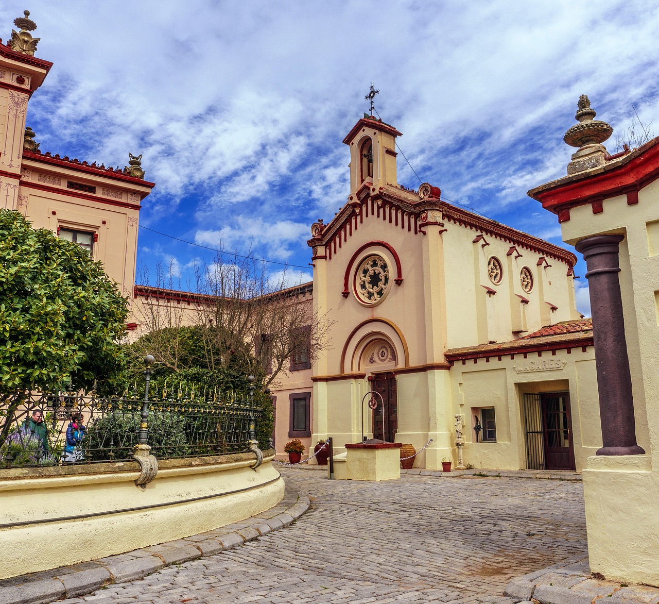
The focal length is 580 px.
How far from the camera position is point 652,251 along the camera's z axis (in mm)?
5562

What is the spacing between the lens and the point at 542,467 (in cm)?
1717

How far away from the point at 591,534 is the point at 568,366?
11.9 m

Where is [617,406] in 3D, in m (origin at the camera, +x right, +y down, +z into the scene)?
(2.76, 1.00, 5.61)

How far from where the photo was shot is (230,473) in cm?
891

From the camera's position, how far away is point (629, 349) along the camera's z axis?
18.9ft

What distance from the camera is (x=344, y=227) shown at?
24.0m

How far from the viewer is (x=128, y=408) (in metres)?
7.41

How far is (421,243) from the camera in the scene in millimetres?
20250

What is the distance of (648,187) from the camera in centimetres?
567

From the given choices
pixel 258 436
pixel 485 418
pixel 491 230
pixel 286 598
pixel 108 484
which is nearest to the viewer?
pixel 286 598

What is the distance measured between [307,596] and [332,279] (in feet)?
63.0

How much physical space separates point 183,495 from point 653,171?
259 inches

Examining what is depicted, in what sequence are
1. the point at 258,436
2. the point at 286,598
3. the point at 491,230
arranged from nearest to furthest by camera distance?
the point at 286,598 → the point at 258,436 → the point at 491,230

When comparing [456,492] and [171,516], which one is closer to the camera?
[171,516]

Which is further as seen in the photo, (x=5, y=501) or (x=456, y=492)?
(x=456, y=492)

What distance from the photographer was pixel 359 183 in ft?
78.5

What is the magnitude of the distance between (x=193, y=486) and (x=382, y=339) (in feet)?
47.0

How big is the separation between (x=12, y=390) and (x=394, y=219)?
54.7 ft

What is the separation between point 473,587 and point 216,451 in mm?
4698

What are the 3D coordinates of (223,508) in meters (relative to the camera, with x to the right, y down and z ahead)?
(-1.50, 2.93, 8.31)

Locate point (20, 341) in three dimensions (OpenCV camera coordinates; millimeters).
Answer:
(-3393, 439, 6430)

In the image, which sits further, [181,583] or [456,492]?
[456,492]
